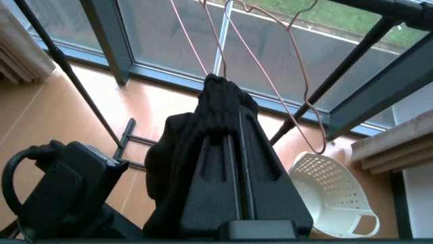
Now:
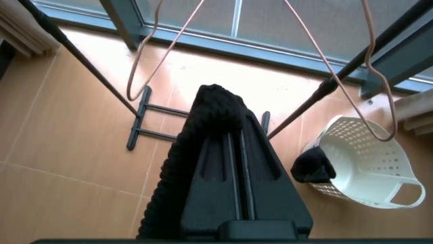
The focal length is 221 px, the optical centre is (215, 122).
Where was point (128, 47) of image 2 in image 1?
[117, 82]
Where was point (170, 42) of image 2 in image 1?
[157, 80]
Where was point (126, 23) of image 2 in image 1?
[118, 60]
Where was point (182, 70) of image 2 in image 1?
[166, 105]
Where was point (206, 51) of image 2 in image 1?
[189, 91]
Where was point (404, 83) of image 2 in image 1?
[358, 128]
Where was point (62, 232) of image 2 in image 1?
out of view
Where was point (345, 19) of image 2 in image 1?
[308, 73]
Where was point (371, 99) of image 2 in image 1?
[333, 141]
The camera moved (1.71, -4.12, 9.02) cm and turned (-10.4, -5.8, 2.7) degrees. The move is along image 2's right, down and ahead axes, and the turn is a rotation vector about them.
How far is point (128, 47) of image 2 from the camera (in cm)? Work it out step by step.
Match in image 1: (117, 82)
Lens distortion: small
Without the rotation = (117, 82) rotated by (10.4, 5.8, -2.7) degrees = (136, 45)
Disparity in x = 136 - 128 = 8 px, too small to triangulate
Estimated depth ~ 139.9 cm
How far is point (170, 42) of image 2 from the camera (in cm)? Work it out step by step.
Match in image 1: (157, 80)
Lens distortion: small
Without the rotation = (157, 80) rotated by (10.4, 5.8, -2.7) degrees = (175, 40)
Disparity in x = 175 - 170 = 5 px, too small to triangulate
Estimated depth ~ 137.2 cm
